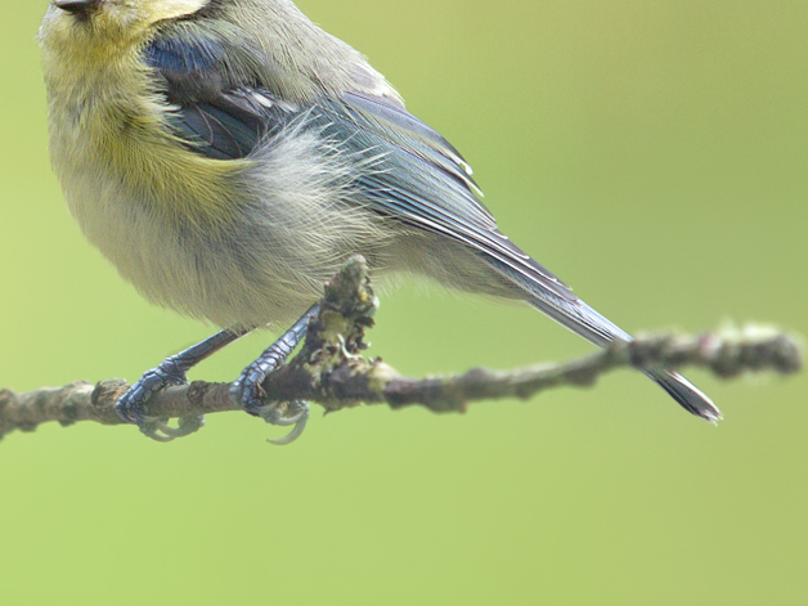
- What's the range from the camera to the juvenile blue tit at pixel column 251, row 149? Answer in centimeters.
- 26.2 cm from the camera.
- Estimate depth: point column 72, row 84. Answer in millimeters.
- It's roughly 271 mm from the lens.
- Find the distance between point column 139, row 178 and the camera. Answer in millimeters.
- I'd say 260 mm.
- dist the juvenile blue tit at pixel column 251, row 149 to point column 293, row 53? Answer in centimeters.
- It's about 1.9 cm.
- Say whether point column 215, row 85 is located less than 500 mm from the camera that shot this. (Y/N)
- Y
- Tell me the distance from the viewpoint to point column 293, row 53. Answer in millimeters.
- 273 mm from the camera.
